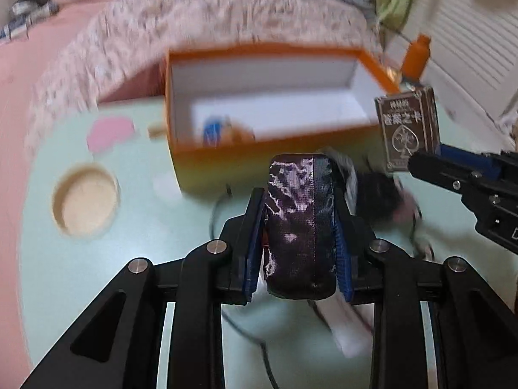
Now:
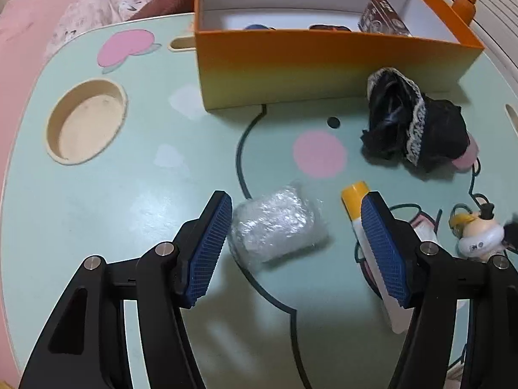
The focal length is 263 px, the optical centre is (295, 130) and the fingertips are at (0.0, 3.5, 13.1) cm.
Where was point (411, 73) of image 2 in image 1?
[350, 150]
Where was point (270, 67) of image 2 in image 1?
[229, 163]
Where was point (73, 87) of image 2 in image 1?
[70, 169]
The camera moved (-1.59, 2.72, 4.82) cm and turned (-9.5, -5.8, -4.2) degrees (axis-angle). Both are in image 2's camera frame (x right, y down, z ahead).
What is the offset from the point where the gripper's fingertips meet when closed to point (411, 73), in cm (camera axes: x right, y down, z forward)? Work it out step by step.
Same point in image 1: (350, 150)
Lens distortion: too large to triangulate
Depth by eye ≈ 19.3 cm
Right of the camera ≈ 9.3 cm
Down from the camera ≈ -4.5 cm
From the fingertips = (right, down, depth) − fingertips = (9.3, -4.5, 19.3) − (0.0, 3.5, 13.1) = (9.3, -8.0, 6.2) cm
Between the fingers? no
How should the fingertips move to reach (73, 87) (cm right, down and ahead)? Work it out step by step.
Same point in image 1: (70, 169)
Lens distortion: too large to triangulate
Depth by eye ≈ 16.3 cm
Right of the camera ≈ -19.0 cm
Down from the camera ≈ -3.7 cm
From the fingertips = (right, down, depth) − fingertips = (-19.0, -3.7, 16.3) − (0.0, 3.5, 13.1) = (-19.0, -7.2, 3.2) cm
Between the fingers? no
